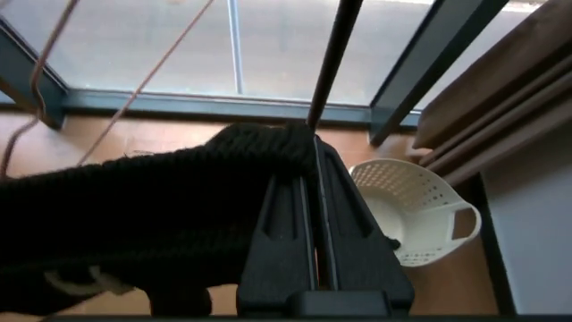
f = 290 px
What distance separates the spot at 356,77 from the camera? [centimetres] 134 centimetres
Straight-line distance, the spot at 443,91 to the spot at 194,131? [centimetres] 112 centimetres
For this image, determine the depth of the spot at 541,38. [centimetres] 69 centimetres
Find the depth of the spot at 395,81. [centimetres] 119 centimetres
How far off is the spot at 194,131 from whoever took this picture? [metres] 1.43 metres
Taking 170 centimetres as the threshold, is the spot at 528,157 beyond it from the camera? no
